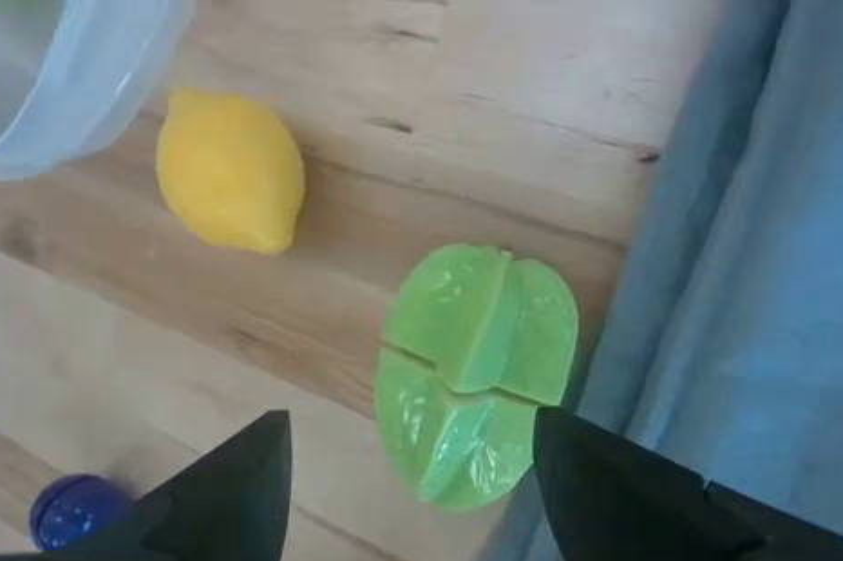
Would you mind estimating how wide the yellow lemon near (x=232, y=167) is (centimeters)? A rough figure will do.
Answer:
roughly 5 cm
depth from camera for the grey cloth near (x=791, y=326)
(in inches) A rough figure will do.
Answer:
roughly 5 in
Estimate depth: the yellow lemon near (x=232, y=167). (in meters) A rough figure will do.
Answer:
roughly 0.17 m
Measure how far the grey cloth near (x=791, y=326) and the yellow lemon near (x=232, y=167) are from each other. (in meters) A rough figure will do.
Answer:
roughly 0.15 m
